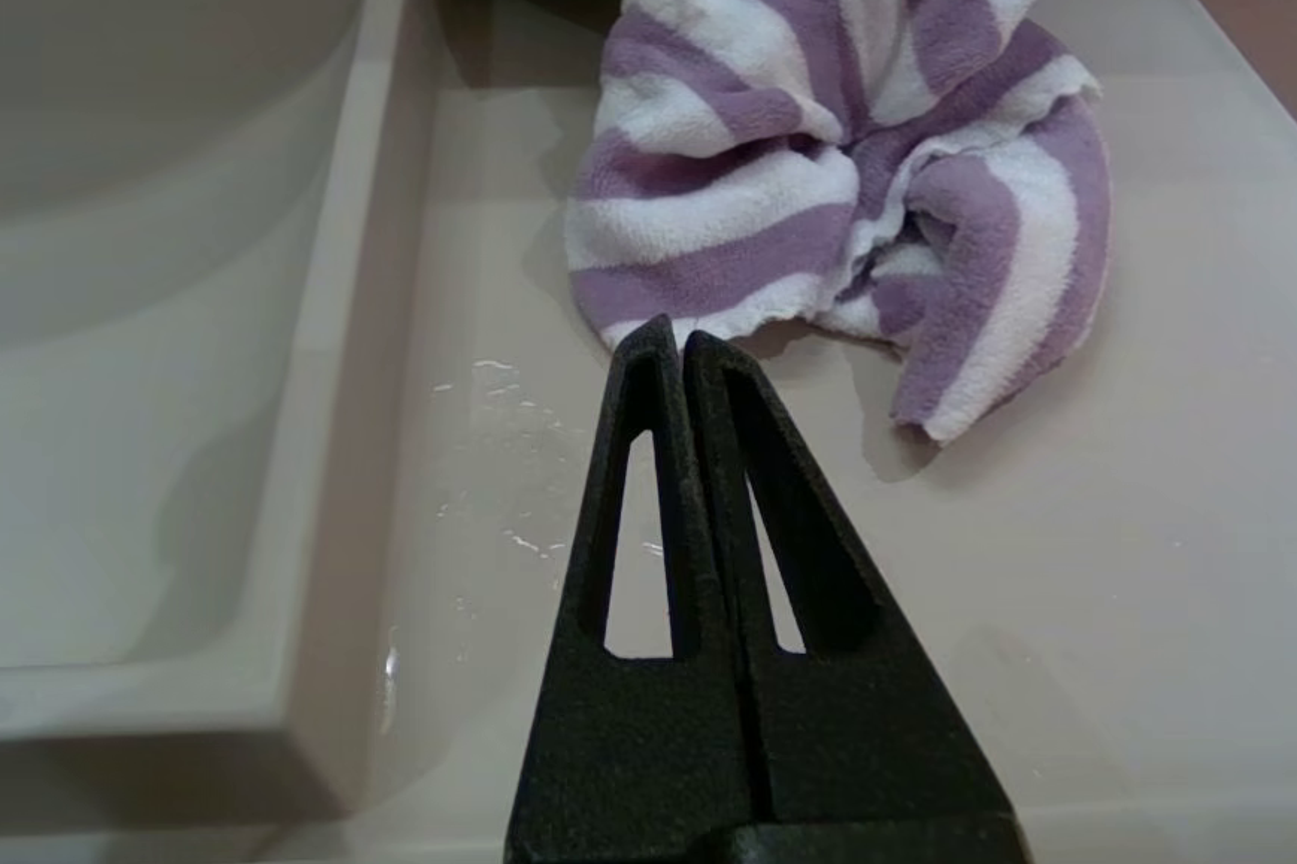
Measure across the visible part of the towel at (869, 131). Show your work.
Real size ~ 16.7 cm
Edges: (600, 75), (1110, 182)
Size in pixels = sqrt((1110 - 600)**2 + (182 - 75)**2) = 521 px
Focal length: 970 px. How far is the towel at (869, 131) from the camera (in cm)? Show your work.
Distance = focal length * real size / size in pixels = 970 * 16.7 / 521 = 31.1 cm
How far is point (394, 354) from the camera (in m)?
0.302
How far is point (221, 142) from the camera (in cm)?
41.0
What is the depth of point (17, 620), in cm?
30.3
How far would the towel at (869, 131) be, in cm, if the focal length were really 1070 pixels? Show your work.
Distance = focal length * real size / size in pixels = 1070 * 16.7 / 521 = 34.3 cm
